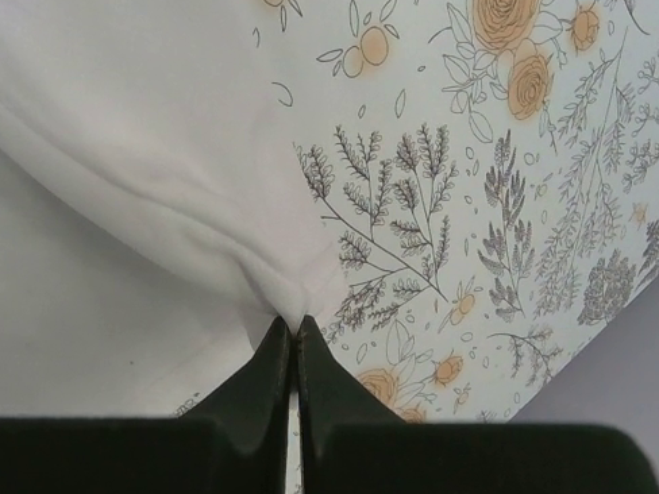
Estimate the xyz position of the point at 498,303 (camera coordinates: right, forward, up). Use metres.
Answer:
(0.089, 0.284, -0.030)

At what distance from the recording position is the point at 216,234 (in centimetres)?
15.5

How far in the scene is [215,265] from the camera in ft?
0.509

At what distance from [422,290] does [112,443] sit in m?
0.219

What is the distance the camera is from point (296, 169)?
18.0cm

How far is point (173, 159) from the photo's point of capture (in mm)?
148

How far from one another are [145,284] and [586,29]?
22.0 cm

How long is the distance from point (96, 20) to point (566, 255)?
268 millimetres

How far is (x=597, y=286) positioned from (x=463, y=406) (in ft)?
0.395

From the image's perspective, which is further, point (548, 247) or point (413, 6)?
point (548, 247)

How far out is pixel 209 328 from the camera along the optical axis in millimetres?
184

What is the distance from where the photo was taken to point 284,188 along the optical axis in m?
0.176

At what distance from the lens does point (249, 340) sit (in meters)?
0.196

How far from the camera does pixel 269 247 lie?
0.169 meters

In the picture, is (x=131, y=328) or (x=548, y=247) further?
(x=548, y=247)

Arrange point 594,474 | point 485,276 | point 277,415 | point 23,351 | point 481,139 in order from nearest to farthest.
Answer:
point 594,474
point 277,415
point 23,351
point 481,139
point 485,276

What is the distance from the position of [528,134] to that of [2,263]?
0.217 metres

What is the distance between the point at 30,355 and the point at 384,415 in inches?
4.68

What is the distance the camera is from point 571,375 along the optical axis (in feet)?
1.304

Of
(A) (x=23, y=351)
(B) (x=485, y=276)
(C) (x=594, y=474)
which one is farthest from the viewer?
(B) (x=485, y=276)

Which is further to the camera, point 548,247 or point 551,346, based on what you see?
point 551,346

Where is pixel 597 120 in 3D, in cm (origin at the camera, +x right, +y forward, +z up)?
(13.5, 27.6, 6.4)

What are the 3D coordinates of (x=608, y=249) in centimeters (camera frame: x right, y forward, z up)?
(16.9, 33.1, -0.1)
